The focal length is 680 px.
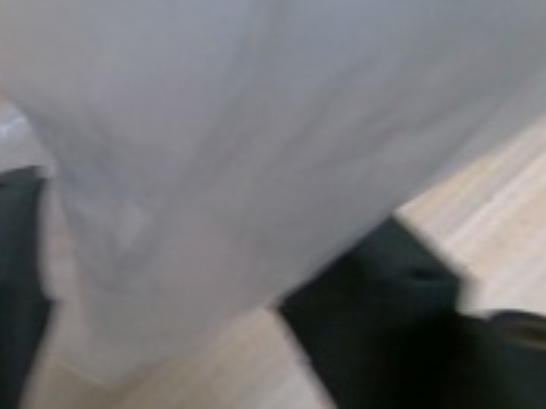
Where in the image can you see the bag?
[269, 85]

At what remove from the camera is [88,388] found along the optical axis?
4.95 inches

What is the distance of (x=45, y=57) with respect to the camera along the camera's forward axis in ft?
0.39

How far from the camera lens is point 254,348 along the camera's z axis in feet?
0.45

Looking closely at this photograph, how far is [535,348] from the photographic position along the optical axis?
0.08 metres

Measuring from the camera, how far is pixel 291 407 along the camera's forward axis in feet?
0.45

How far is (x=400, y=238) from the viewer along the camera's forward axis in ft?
0.30

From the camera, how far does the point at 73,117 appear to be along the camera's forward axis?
0.12 m
